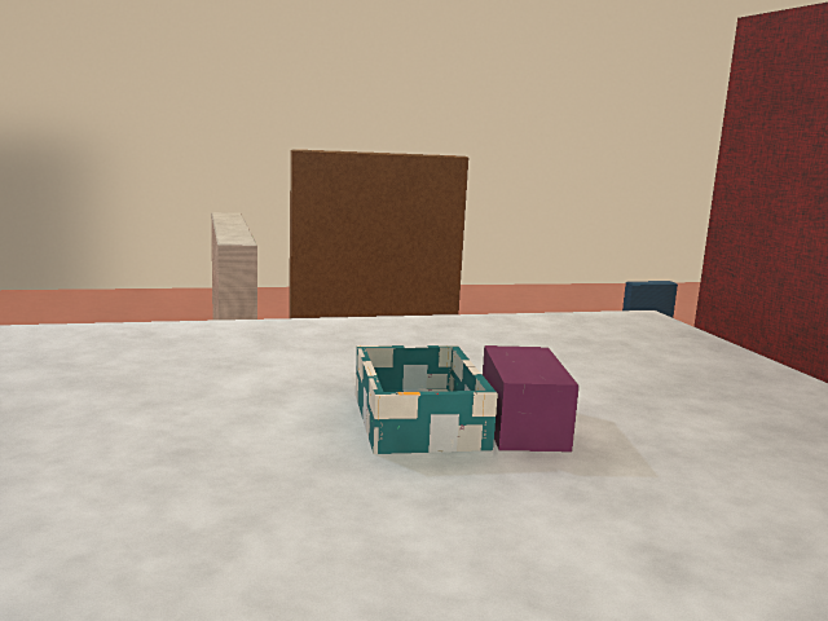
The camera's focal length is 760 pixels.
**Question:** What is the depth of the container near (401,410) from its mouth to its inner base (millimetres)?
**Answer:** 45

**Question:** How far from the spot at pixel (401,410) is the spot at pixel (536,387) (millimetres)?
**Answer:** 118

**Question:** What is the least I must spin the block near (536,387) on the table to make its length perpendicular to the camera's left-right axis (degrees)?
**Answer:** 4

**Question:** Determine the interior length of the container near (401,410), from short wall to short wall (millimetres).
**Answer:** 129

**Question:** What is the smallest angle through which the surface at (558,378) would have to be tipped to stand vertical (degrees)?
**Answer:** 89

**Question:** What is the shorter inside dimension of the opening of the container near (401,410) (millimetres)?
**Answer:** 90

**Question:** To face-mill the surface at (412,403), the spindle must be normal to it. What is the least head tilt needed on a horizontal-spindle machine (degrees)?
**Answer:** 0

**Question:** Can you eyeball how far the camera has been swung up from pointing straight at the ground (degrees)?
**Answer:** 76

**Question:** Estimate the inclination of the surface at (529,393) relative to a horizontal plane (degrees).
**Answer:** 90

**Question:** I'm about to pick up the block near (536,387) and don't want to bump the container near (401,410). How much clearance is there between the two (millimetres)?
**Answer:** 5

